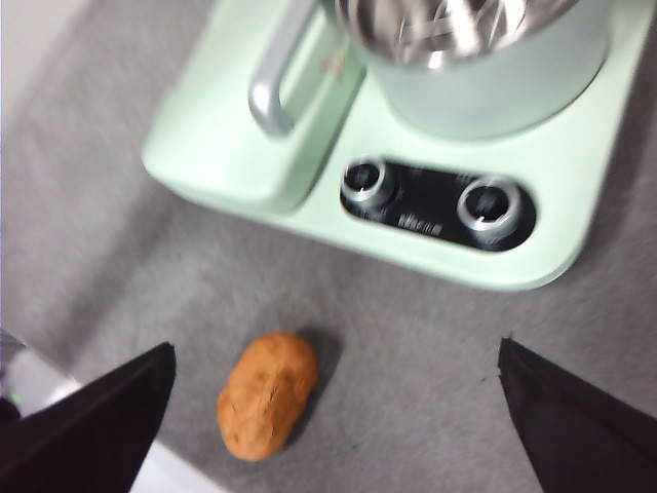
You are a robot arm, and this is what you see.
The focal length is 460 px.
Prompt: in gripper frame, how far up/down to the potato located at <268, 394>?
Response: 13.8 cm down

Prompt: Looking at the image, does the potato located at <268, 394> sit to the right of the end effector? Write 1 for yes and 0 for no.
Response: 0

